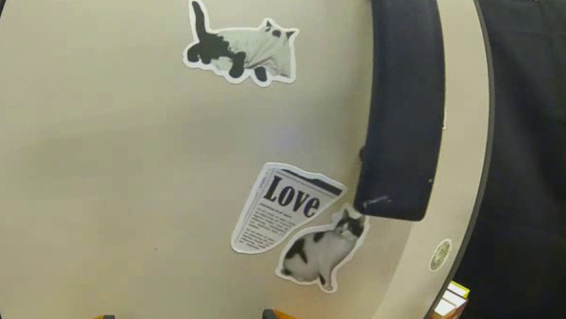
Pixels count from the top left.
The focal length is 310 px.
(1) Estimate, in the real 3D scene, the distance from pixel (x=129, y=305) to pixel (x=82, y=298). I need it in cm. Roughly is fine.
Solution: Approximately 3 cm.
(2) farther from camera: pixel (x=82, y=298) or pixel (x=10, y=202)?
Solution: Pixel (x=82, y=298).
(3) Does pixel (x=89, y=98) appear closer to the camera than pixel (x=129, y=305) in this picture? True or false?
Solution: True.
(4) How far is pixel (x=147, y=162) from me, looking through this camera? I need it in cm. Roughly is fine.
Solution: Approximately 12 cm.
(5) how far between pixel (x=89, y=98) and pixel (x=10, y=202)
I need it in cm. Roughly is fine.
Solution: Approximately 7 cm.
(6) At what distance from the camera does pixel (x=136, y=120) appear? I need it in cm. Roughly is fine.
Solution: Approximately 12 cm.
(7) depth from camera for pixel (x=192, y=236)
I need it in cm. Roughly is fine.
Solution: Approximately 14 cm.
